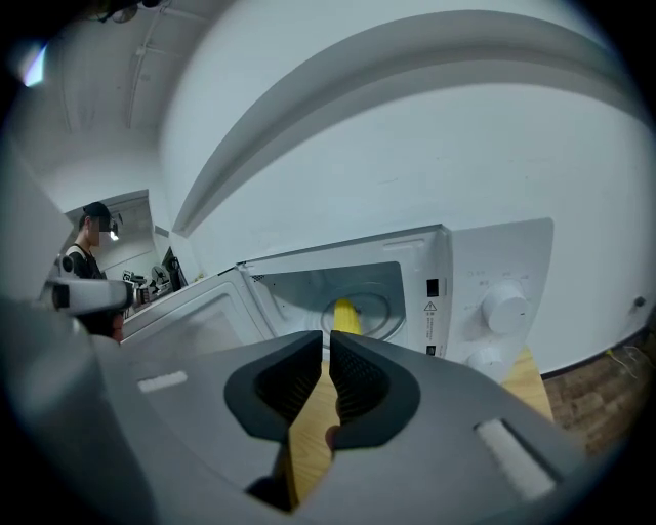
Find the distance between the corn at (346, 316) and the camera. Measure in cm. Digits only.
30.2
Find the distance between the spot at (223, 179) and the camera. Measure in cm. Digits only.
84.3
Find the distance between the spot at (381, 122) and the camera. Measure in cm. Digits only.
37.9
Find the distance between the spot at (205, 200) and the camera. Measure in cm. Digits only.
105.3
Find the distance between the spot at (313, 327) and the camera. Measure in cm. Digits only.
37.4
